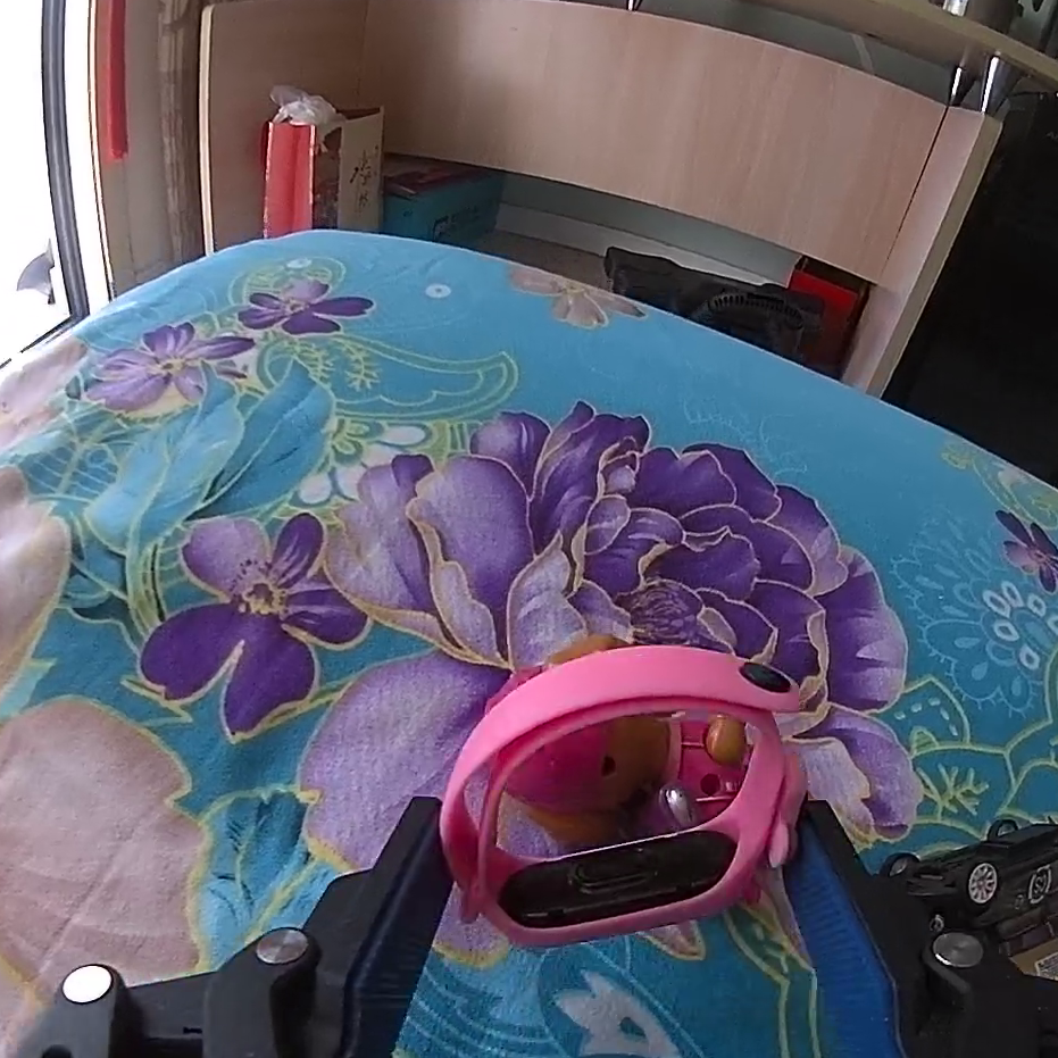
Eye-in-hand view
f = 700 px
Prompt: Exchanging the pink watch with the black car, does the black car travel toward the image's right or left side?
a) left b) right
Response: a

Prompt: If this picture were rotated 180 degrees, would the black car end up to the right or left of the pink watch?
a) right b) left
Response: b

